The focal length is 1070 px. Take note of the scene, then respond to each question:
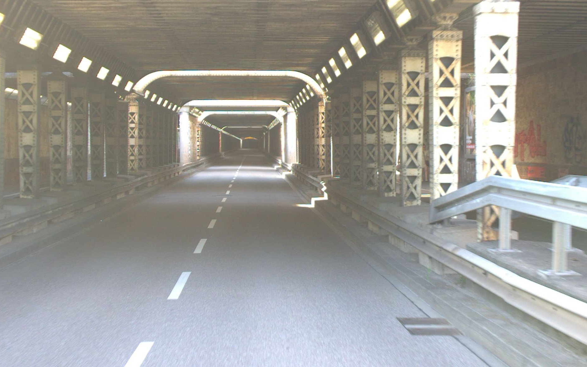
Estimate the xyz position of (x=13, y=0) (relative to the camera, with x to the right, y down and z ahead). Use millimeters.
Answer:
(-4973, -3236, 19010)

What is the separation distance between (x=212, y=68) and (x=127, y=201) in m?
8.84

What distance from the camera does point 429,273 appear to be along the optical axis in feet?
48.3

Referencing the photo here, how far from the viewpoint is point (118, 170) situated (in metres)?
37.0

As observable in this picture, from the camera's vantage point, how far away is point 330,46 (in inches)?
1203

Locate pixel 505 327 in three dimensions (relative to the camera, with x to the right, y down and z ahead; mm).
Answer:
(1919, 1295, 9696)

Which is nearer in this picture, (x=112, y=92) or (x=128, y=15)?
(x=128, y=15)

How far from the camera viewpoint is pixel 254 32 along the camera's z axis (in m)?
26.7

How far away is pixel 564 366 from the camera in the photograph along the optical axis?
7.82 m

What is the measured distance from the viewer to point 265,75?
4382 centimetres

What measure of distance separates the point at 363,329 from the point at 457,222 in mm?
4520

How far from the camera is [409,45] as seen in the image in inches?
835

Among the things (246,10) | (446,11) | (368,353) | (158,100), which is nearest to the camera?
(368,353)

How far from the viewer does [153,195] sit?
3883 centimetres

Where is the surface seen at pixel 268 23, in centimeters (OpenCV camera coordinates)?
(-59, -369, 2488)

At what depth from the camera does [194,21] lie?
79.7 feet

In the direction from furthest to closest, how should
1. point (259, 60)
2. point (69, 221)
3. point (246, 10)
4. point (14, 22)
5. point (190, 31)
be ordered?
point (259, 60) > point (190, 31) > point (69, 221) > point (246, 10) > point (14, 22)

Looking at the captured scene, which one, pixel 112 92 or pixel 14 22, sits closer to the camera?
pixel 14 22

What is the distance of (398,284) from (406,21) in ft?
20.1

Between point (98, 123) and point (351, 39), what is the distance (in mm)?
7589

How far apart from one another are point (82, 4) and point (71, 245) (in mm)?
4774

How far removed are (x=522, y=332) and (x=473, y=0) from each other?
624 cm

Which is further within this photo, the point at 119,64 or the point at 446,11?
the point at 119,64
